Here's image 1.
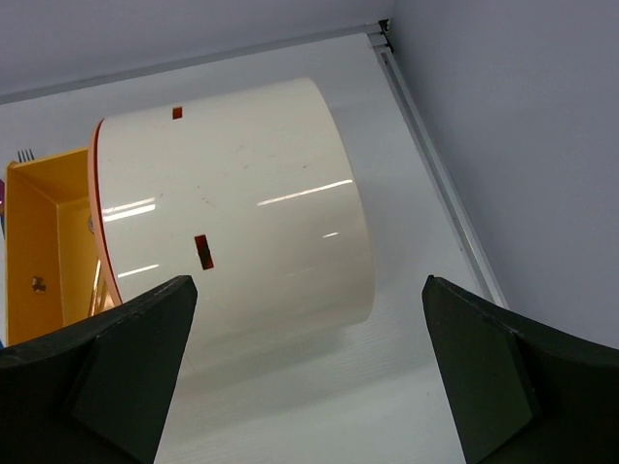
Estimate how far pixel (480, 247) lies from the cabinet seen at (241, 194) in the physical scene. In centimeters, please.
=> 39.1 cm
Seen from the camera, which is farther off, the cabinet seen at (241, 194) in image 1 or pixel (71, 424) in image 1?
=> the cabinet seen at (241, 194) in image 1
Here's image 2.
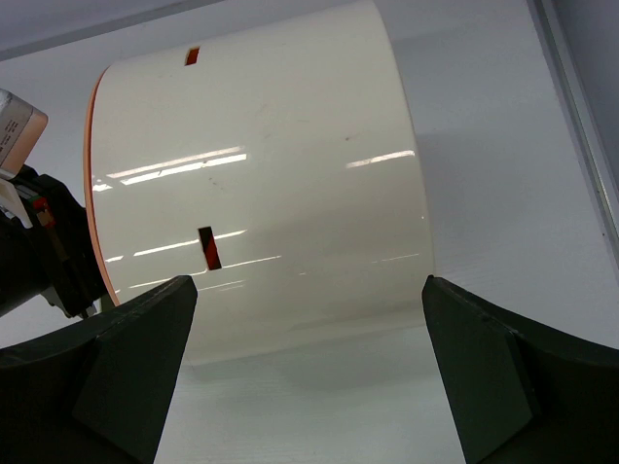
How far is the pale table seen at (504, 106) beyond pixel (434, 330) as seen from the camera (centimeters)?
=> 28.3 cm
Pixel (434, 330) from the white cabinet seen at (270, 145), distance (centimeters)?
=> 10.8 cm
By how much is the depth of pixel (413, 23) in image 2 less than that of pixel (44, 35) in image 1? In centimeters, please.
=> 8.0 cm
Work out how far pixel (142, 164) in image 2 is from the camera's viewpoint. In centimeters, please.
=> 18.8 cm
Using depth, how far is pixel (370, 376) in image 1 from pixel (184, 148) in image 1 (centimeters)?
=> 32.1 cm
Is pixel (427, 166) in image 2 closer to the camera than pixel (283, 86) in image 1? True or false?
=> false
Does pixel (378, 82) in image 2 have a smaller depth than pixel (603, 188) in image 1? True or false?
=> true
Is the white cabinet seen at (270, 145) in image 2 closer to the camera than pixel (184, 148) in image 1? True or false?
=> true
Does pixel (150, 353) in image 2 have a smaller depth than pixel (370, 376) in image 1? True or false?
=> true
